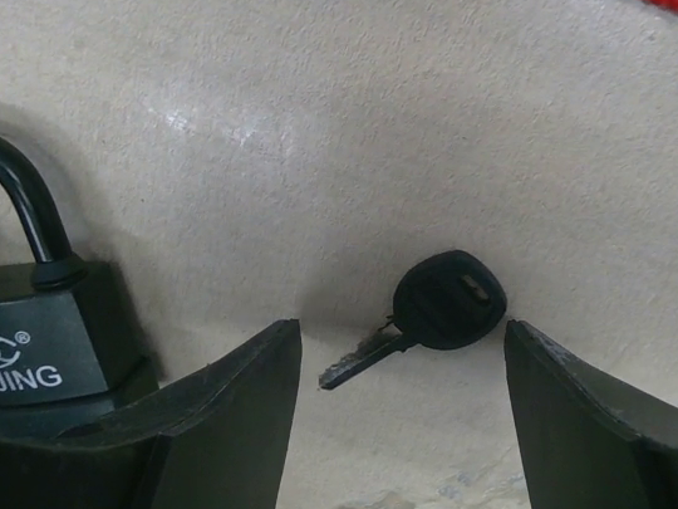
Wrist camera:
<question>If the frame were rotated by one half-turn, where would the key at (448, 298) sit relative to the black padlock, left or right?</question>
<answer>left</answer>
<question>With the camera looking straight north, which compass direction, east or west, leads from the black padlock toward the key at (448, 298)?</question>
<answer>east</answer>
